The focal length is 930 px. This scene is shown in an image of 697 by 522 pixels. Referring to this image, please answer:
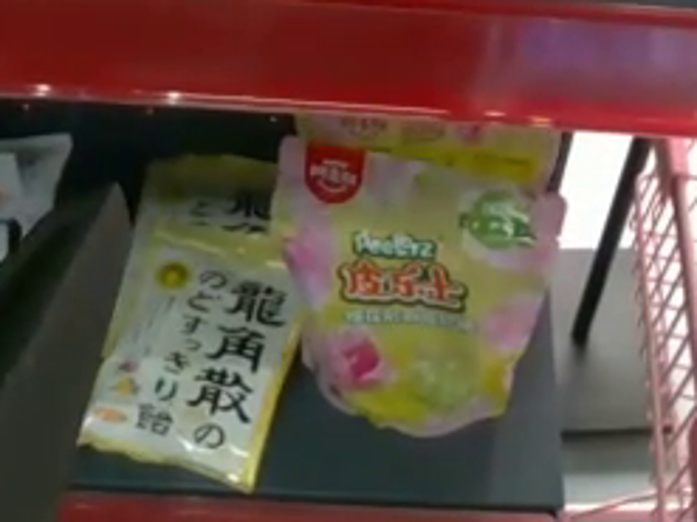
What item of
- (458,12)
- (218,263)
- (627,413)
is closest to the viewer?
(458,12)

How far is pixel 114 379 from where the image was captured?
25.41 inches

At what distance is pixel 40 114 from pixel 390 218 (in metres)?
0.368

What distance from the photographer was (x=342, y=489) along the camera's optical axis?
0.625 m

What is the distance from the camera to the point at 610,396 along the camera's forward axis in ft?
3.912

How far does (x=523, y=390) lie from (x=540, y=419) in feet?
0.081

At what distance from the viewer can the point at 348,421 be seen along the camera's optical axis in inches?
25.66

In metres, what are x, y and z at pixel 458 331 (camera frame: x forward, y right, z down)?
(0.571, 0.069, 0.044)

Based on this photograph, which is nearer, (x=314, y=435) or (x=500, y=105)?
(x=500, y=105)

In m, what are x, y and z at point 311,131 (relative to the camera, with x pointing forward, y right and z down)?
(0.556, -0.021, -0.078)

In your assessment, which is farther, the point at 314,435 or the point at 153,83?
the point at 314,435

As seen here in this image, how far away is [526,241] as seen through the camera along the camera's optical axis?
523 mm

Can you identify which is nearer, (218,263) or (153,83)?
(153,83)

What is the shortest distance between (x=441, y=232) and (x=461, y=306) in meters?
0.050

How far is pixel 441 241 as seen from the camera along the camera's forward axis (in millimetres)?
539

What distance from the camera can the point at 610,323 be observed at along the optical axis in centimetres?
124.7

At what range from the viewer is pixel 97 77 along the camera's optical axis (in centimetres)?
29.3

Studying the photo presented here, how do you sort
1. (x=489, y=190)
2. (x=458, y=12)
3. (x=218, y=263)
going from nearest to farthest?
(x=458, y=12) < (x=489, y=190) < (x=218, y=263)

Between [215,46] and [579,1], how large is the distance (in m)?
0.112

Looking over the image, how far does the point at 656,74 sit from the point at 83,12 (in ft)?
0.583

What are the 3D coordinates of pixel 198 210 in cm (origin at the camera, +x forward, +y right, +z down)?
(73.7, -11.7, -4.0)

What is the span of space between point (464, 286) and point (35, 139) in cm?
40.6

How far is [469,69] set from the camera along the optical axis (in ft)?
0.934
